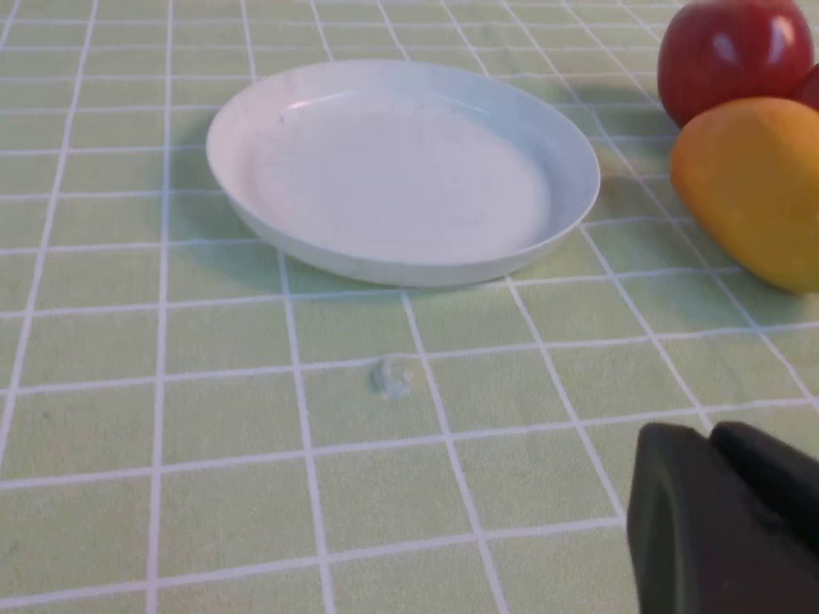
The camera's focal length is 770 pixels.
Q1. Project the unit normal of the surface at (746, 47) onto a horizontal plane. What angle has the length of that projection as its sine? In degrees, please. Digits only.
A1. 60

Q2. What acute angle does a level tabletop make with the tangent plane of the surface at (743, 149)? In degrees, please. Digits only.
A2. 42

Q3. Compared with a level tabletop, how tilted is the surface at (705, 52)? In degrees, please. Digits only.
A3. 70

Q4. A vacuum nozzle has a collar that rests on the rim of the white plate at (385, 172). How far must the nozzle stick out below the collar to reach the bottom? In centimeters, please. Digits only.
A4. 2

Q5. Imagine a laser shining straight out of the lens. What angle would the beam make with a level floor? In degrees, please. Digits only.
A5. 41

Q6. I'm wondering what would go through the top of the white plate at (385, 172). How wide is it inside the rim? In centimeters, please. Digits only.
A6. 18

